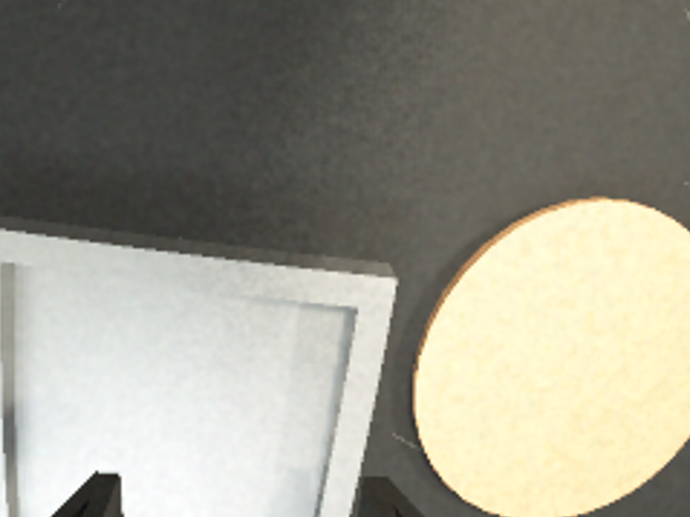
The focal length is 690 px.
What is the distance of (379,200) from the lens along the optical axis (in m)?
0.155

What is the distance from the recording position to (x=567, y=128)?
0.155 meters

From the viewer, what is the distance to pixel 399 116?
15.0cm

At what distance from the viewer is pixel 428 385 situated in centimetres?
16.4

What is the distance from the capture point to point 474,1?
14.5 centimetres

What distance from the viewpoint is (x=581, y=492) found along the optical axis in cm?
17.8

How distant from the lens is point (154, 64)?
14.2 centimetres
